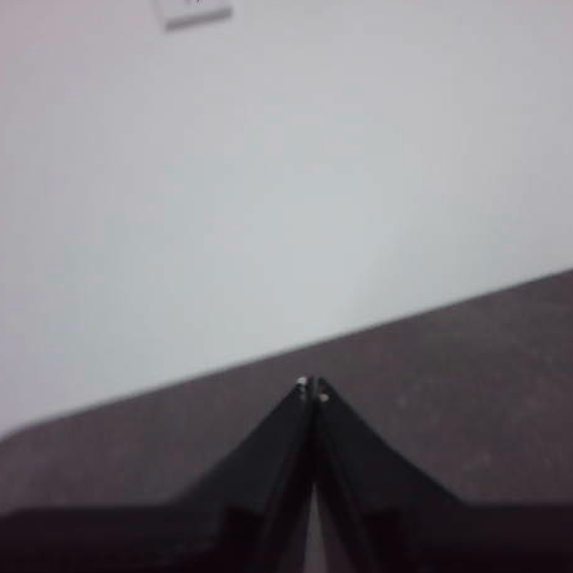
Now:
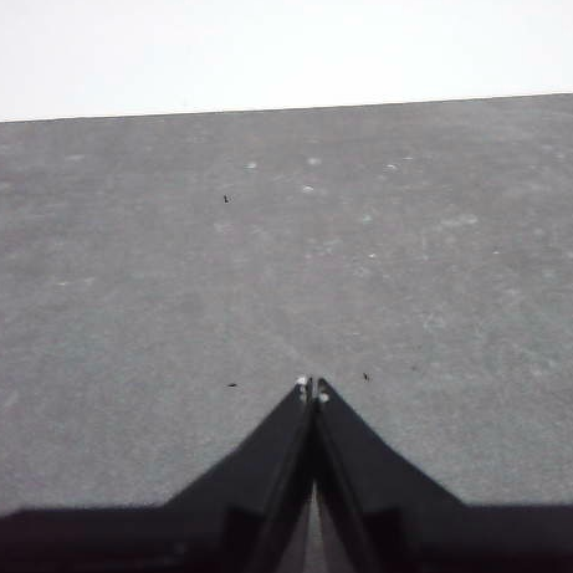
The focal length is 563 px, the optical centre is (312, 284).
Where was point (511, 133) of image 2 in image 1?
[497, 343]
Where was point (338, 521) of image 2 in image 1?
on the gripper
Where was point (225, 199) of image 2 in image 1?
hidden
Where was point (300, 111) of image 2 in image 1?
[307, 353]
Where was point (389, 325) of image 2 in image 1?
out of view
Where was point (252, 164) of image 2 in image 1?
hidden
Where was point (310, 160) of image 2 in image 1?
hidden
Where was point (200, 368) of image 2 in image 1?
out of view
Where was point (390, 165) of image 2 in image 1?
[399, 406]
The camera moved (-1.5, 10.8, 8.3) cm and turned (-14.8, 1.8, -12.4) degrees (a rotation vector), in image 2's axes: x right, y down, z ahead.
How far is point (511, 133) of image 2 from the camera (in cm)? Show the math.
In image 1: (497, 343)
Lens distortion: small
With the camera's turn undone = (497, 343) rotated by (14.8, -1.8, 12.4) degrees = (476, 234)
Shift in y = 234 - 133 = 101 px
Pixels from centre = 234 - 284 = -50 px
Depth = (focal length * move down - pixels from centre * move ahead) / shift = (563 * 10.8 - (-50) * 8.3) / 101 = (6080.4 - (-415)) / 101 = 6495.4 / 101 = 64.3 cm
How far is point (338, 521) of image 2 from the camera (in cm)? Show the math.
In image 1: it moves with the camera, so can't triangulate
Estimated depth ~ 9.2 cm
